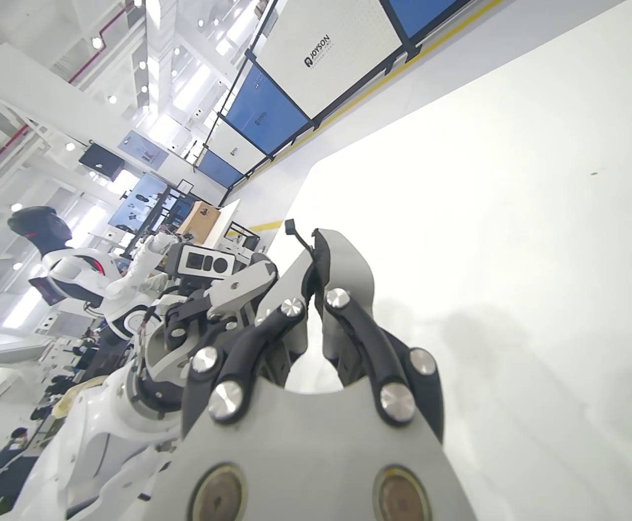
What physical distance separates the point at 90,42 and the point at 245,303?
5.44m

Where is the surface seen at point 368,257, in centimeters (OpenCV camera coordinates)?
(5.3, 2.1, 32.9)

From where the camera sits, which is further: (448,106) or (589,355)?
(448,106)

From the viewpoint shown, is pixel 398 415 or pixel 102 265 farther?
pixel 102 265

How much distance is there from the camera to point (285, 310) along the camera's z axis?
0.269ft

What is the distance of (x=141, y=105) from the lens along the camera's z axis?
14.056 feet

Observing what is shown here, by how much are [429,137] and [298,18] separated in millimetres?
2629

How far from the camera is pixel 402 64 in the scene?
6.987 ft

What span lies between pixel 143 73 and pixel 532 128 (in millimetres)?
6131

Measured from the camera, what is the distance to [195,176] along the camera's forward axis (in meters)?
4.65

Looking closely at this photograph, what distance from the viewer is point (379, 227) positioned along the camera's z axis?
342mm

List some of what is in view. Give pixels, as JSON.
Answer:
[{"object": "black zip tie", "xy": [299, 238]}]

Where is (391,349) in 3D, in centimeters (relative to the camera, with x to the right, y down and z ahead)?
(1.9, 3.3, 6.9)

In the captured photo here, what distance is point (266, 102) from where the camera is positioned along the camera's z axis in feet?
9.72

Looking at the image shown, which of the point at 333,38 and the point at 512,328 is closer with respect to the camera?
the point at 512,328

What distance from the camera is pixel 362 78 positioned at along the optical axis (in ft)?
7.72

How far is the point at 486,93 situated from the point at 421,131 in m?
0.10

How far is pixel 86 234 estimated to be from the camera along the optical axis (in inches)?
149.32
